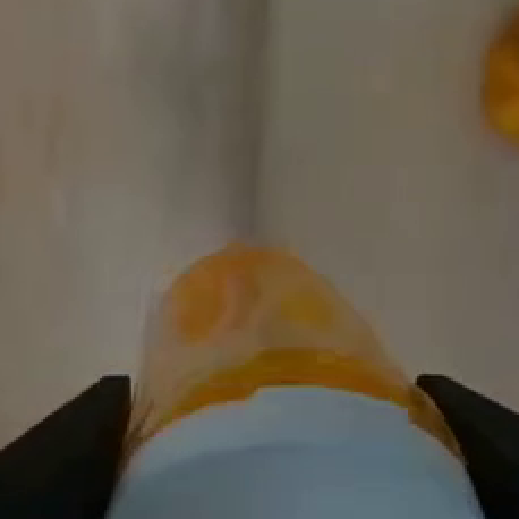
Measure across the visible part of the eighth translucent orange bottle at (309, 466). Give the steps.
Actual size ≈ 3.7 cm
Edges: (121, 466), (465, 466)
Apparent size = 465 - 121 = 344 px
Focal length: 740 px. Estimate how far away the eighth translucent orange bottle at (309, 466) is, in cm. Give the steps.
Depth = focal length × actual size / apparent size = 740 × 3.7 / 344 = 8.0 cm
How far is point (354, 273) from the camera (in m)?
0.181
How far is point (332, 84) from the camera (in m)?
0.165
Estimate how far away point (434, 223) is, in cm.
17.8
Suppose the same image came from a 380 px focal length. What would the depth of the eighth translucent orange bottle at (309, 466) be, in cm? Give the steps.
Depth = focal length × actual size / apparent size = 380 × 3.7 / 344 = 4.1 cm
